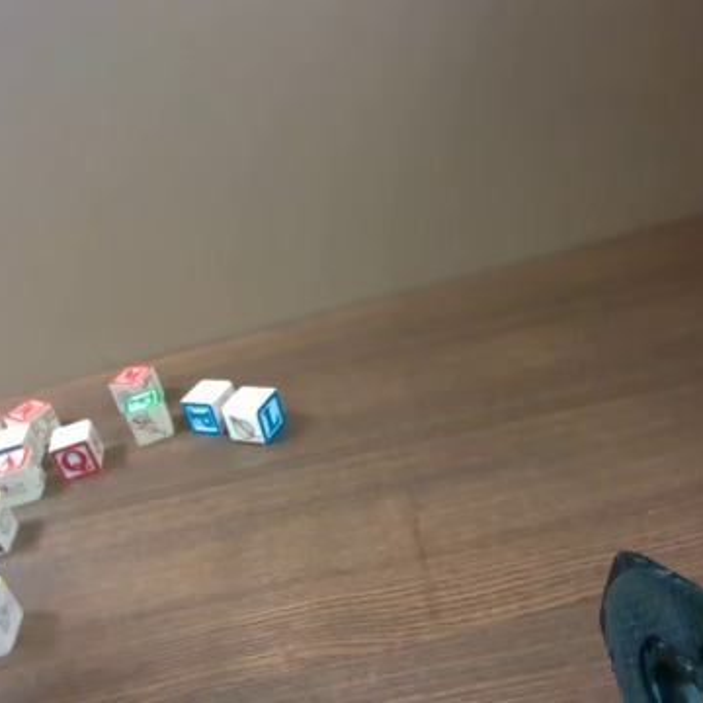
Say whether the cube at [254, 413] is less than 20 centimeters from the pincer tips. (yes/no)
no
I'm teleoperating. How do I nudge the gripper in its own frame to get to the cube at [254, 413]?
3.3 centimeters to the left, 15.4 centimeters down and 31.5 centimeters forward
